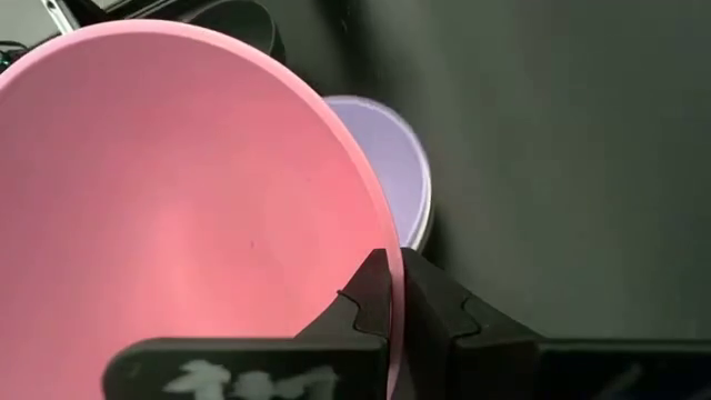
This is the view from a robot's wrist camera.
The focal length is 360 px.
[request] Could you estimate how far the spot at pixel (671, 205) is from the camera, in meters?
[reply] roughly 0.268 meters
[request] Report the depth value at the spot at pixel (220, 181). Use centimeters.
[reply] roughly 13.5 centimeters
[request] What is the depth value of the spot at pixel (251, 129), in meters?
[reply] roughly 0.120 meters
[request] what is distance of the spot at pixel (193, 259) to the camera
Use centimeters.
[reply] roughly 14.3 centimeters
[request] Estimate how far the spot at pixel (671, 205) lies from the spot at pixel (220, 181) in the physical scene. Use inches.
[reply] roughly 12.5 inches
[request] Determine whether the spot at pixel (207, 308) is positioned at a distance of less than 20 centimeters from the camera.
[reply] yep
